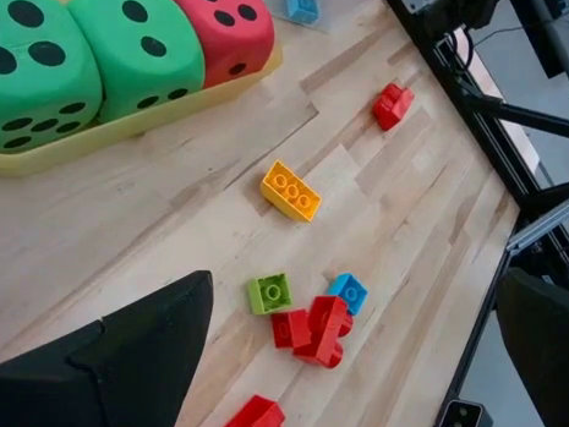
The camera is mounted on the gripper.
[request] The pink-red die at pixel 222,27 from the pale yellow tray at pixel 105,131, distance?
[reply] around 12.0 centimetres
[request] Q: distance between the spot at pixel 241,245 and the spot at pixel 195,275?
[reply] around 27.4 centimetres
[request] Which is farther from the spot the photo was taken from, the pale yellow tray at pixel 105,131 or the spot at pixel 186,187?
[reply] the spot at pixel 186,187
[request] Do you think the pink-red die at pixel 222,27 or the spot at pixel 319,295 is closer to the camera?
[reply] the pink-red die at pixel 222,27
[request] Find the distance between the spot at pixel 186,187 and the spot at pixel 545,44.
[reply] around 93.0 centimetres
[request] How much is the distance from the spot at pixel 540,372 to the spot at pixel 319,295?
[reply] around 33.3 centimetres
